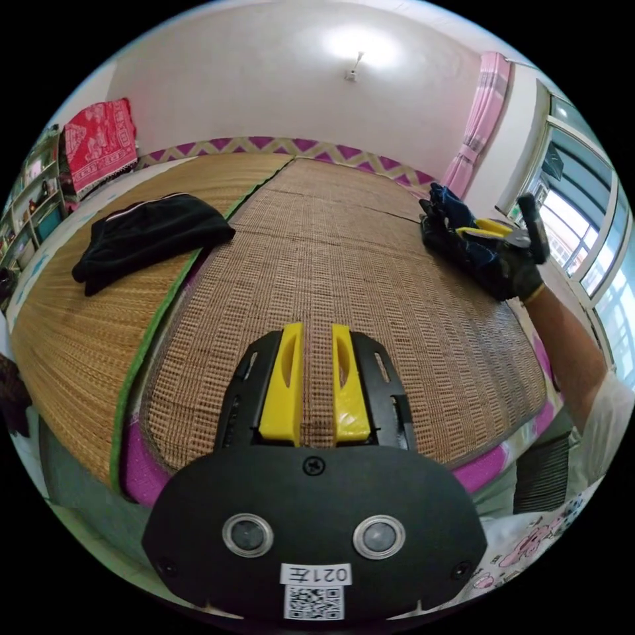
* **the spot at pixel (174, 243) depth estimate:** 27 centimeters.
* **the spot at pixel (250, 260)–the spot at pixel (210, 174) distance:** 83 centimeters.
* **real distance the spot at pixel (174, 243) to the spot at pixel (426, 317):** 51 centimeters.
